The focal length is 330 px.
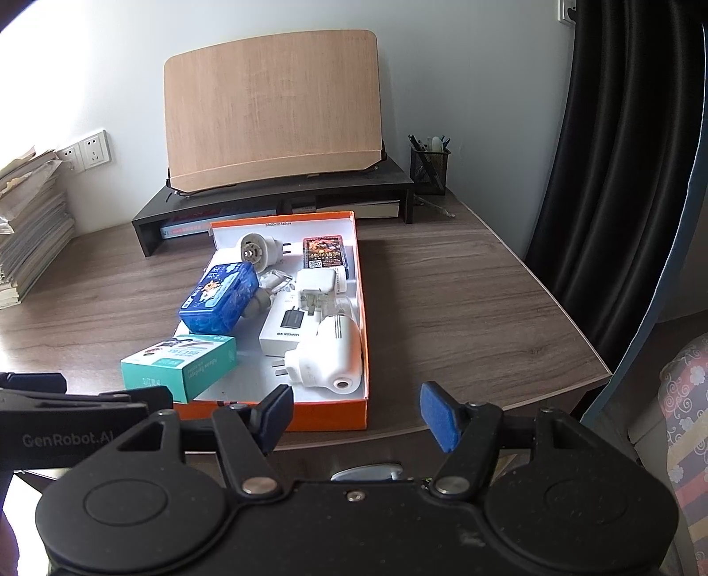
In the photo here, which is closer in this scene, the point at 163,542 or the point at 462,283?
the point at 163,542

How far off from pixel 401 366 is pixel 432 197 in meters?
0.451

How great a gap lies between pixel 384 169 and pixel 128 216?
0.621m

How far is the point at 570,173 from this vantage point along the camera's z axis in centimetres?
64.0

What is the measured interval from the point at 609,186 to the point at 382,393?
0.655 m

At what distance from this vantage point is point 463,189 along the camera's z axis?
2.472 feet

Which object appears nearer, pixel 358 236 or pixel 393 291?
pixel 393 291

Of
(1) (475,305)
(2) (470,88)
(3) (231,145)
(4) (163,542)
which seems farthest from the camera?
(2) (470,88)

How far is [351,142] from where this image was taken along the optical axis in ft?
1.712

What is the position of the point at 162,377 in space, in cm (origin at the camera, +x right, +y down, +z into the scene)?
(-14.9, 5.2, 21.9)

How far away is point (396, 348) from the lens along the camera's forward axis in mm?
339

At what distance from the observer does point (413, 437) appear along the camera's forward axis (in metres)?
0.265

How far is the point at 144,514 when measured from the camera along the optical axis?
0.041m

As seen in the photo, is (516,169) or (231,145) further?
(516,169)

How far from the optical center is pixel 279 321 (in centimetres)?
33.0

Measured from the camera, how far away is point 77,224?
2.036 ft

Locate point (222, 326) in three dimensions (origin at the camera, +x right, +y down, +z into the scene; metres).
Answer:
(-0.132, 0.016, 0.308)

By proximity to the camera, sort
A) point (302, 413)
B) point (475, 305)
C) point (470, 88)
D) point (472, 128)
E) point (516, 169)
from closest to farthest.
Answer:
point (302, 413) → point (475, 305) → point (470, 88) → point (472, 128) → point (516, 169)

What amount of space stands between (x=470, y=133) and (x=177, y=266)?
67.9 centimetres

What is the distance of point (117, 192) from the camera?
0.607 metres

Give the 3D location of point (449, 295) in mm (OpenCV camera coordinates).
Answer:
(118, -18, 403)

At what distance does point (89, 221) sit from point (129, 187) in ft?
0.556

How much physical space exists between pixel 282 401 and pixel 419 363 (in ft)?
0.738
